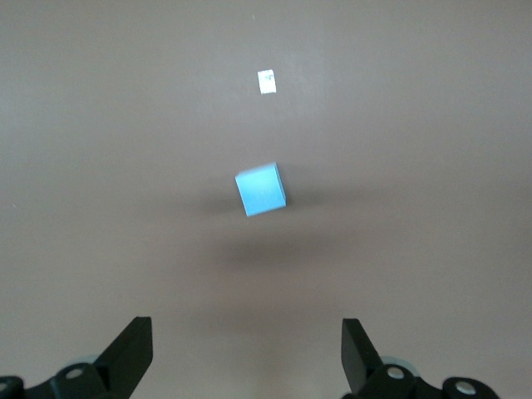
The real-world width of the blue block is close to 6cm.
